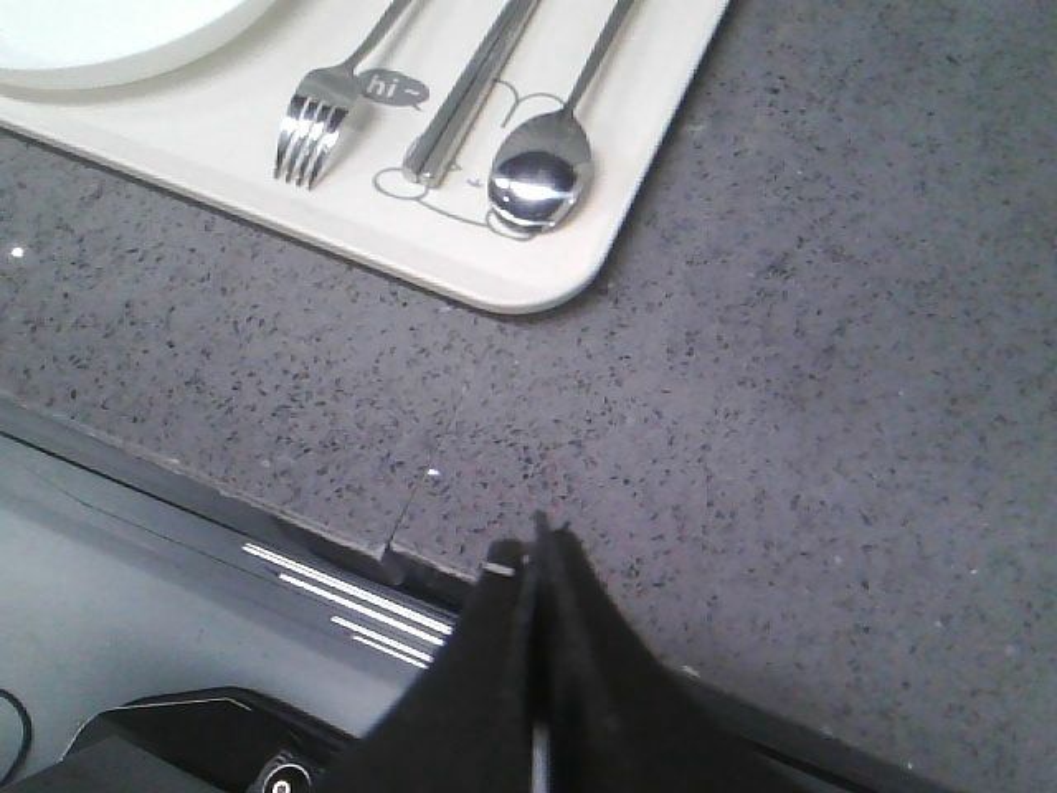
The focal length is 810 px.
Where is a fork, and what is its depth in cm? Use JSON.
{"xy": [321, 103], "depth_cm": 31.2}
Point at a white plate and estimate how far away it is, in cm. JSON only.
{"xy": [56, 42], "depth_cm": 34.3}
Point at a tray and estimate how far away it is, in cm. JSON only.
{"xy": [192, 128], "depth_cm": 32.4}
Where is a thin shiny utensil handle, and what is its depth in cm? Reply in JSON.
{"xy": [603, 48], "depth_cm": 34.2}
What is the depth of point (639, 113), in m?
0.326
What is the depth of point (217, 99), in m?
0.330
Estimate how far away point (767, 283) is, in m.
0.290
